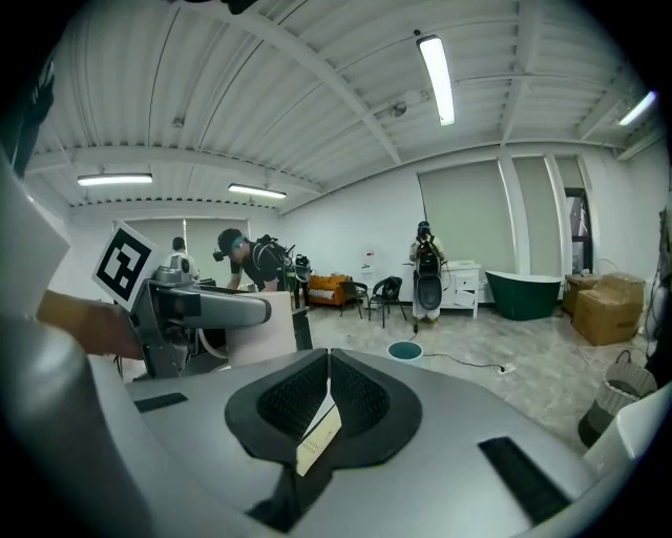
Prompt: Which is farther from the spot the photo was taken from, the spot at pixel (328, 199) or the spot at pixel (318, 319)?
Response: spot at pixel (328, 199)

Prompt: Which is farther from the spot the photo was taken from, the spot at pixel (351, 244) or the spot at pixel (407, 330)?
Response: spot at pixel (351, 244)

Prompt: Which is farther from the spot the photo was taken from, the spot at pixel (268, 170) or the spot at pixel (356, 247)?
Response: spot at pixel (356, 247)

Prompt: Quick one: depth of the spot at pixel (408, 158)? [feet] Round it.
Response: 8

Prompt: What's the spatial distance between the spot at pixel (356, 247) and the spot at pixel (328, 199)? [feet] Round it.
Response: 5

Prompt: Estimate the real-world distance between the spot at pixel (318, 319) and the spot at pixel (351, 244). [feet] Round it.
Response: 6

